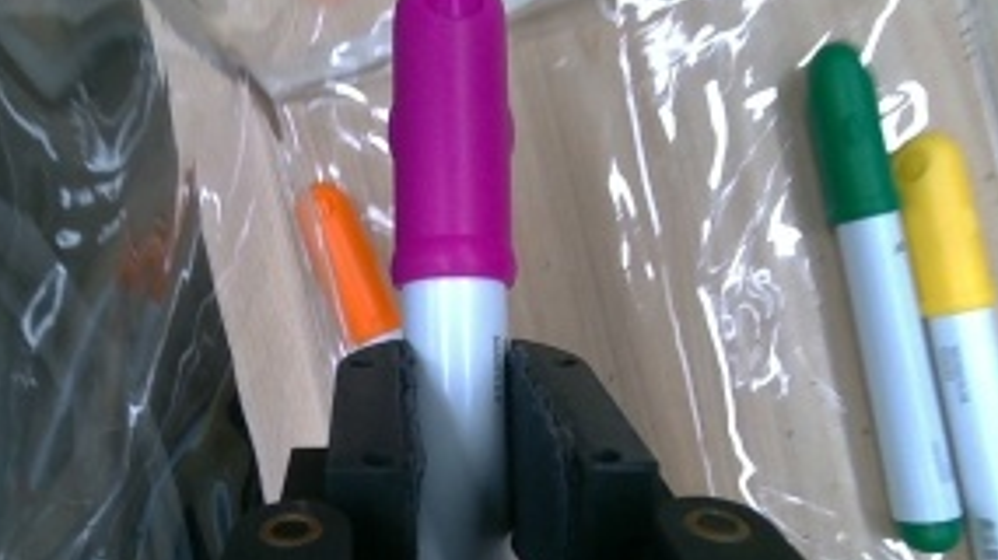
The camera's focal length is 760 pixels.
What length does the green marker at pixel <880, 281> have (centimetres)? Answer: 13.3 centimetres
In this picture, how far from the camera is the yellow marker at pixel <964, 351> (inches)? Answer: 7.5 inches
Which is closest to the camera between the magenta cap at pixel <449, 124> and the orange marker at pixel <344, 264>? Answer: The magenta cap
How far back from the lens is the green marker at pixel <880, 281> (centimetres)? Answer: 19.4 centimetres
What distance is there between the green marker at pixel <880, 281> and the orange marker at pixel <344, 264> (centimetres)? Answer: 13.9 centimetres
